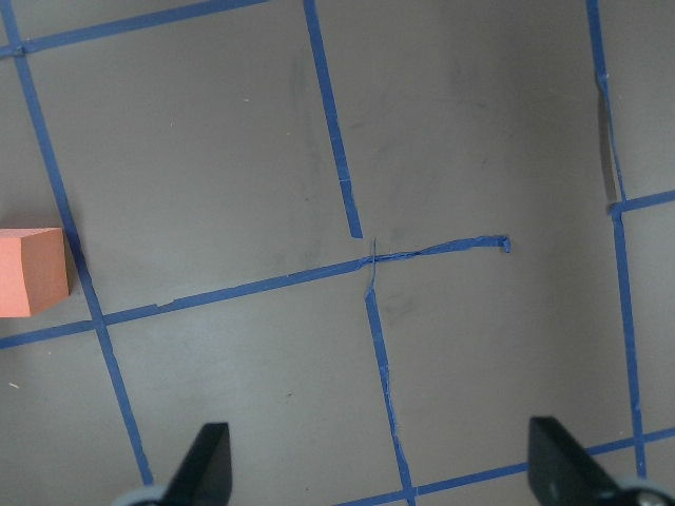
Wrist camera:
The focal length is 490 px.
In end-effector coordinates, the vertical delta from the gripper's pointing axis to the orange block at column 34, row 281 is 0.013 m up.
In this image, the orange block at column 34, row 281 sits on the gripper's left.
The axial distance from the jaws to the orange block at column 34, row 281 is 0.222 m.
